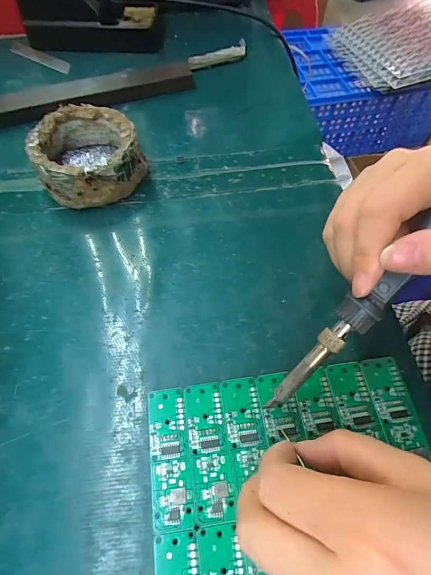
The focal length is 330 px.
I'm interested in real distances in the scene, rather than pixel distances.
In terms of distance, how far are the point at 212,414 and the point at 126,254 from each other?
0.14m

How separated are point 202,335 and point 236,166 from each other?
0.17 meters

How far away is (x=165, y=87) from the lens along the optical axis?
13.64 inches

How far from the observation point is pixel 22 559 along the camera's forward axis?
0.550ft

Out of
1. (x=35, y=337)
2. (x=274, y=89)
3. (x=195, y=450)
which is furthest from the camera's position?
(x=274, y=89)

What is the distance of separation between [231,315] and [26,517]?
0.531 ft

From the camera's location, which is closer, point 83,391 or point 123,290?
point 83,391

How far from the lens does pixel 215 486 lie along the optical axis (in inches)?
6.77

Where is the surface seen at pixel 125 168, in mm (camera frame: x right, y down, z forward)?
(-73, -96, 267)

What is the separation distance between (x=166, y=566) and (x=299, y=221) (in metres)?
0.24

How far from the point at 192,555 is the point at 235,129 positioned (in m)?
0.33

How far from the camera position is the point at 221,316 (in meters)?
0.23

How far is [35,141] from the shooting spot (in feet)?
0.86

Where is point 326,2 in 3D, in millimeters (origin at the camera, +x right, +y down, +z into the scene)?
(590, -1510, 1762)

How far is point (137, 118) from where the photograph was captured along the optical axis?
0.33 metres

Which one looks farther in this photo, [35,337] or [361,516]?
[35,337]

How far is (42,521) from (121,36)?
45.5 cm

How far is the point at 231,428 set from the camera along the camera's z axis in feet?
0.61

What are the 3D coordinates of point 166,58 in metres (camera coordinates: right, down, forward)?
(-0.055, -0.258, 0.374)

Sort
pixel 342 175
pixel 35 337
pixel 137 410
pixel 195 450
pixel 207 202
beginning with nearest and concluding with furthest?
pixel 195 450 → pixel 137 410 → pixel 35 337 → pixel 207 202 → pixel 342 175

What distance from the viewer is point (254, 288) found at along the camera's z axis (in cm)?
24.4

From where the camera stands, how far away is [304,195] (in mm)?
285

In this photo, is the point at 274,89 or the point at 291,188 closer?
the point at 291,188
